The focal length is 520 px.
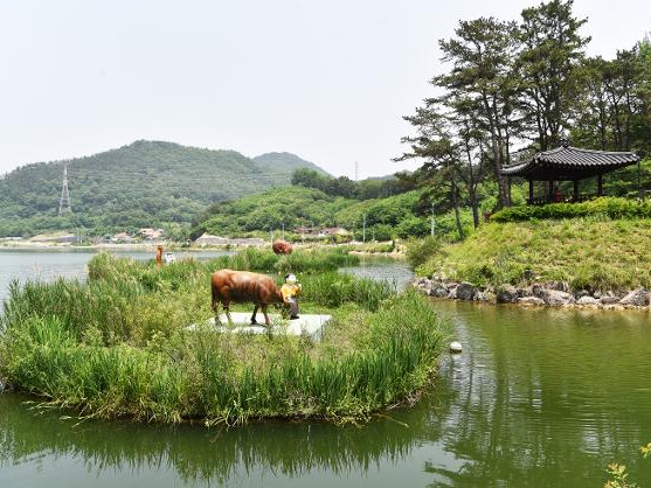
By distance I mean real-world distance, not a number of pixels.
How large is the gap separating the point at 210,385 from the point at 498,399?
482 centimetres

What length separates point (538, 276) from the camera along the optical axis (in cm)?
1979

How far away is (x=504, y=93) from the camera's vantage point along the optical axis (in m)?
30.8

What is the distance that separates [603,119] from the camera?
3556 cm

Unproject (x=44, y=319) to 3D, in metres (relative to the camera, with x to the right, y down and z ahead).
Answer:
(-5.24, 1.41, 9.62)

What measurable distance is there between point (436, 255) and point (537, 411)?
20008 mm

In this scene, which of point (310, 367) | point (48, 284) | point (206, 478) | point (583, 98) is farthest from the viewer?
point (583, 98)

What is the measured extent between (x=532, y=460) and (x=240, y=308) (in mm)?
9796

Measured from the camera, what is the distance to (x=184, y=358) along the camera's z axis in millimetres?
7930

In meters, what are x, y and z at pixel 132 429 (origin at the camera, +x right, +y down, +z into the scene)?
(-2.78, 2.67, 7.43)

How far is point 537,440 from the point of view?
7.20m

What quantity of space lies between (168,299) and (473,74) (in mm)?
26161

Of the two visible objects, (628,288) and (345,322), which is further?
(628,288)

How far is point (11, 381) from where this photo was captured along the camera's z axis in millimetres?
9159

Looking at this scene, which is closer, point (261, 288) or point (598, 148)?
point (261, 288)

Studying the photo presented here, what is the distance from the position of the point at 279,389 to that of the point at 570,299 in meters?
14.6

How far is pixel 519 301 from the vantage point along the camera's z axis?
63.1 ft

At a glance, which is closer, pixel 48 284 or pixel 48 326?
pixel 48 326

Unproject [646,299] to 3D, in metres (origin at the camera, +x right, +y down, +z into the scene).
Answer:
(11.04, 1.91, 17.85)

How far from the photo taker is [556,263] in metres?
20.1

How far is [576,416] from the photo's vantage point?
8.02 meters

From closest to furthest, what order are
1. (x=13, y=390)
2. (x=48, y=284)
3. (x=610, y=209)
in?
(x=13, y=390) → (x=48, y=284) → (x=610, y=209)

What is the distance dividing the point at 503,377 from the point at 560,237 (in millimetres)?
13512
